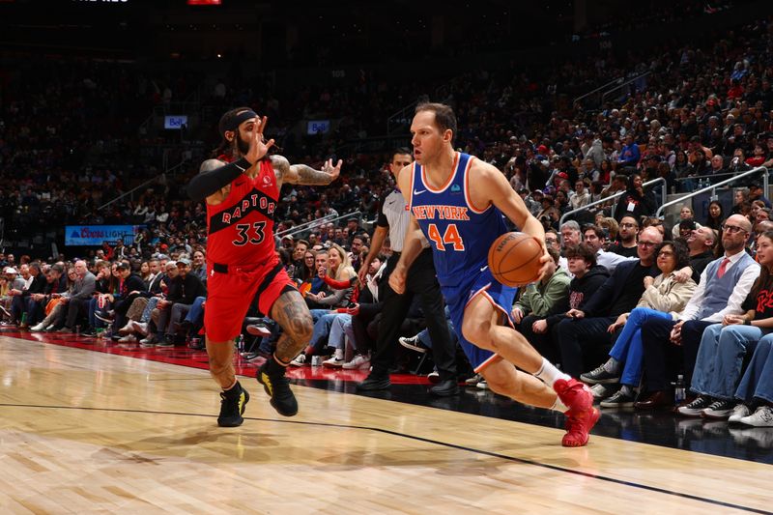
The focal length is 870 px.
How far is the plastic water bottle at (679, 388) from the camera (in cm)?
681.2
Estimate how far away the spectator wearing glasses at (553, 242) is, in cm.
797.7
